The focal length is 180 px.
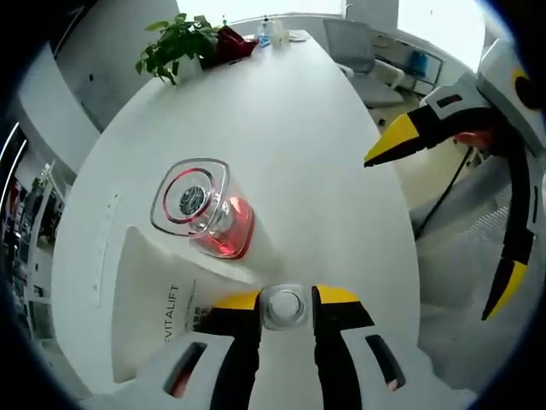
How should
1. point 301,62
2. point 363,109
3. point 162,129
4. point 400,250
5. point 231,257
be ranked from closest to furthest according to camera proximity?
point 231,257, point 400,250, point 363,109, point 162,129, point 301,62

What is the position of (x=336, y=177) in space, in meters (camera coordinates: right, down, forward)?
(0.091, -0.041, 0.262)

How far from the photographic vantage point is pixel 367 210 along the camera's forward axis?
0.759 ft

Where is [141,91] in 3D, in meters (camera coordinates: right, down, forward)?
(-0.855, -0.711, 0.726)

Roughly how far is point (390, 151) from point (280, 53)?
31.38 inches

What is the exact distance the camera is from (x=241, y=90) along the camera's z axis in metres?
0.431

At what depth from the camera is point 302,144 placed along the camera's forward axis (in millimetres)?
300

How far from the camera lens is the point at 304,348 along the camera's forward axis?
0.529 feet

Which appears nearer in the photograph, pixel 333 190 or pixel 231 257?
pixel 231 257

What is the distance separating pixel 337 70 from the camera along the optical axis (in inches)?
17.76

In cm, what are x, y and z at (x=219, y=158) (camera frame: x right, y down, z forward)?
(-10.3, -8.3, 30.8)

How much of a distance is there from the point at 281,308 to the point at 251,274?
0.136 m

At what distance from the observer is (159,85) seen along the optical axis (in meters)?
0.659

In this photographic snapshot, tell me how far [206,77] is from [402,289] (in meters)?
0.844

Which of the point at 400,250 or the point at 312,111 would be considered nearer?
the point at 400,250

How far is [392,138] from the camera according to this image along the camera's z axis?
0.324ft

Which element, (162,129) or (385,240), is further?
(162,129)

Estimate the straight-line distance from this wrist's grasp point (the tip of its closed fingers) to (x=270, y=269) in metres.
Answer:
0.093

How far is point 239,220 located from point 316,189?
0.176 meters

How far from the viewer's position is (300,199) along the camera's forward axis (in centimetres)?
25.1

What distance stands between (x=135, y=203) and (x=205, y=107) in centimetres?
30.5

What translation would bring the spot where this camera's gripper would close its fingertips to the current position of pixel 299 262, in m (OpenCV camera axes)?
(0.031, 0.020, 0.088)

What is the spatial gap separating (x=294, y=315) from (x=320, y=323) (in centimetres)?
2.2

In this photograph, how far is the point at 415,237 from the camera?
0.675ft

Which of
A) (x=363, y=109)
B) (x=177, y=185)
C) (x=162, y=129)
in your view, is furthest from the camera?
(x=162, y=129)

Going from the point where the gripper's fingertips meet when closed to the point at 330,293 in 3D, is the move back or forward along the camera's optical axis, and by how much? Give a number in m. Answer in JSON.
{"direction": "back", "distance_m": 0.038}

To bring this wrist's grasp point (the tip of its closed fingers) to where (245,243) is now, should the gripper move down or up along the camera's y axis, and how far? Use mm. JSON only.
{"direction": "up", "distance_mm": 28}
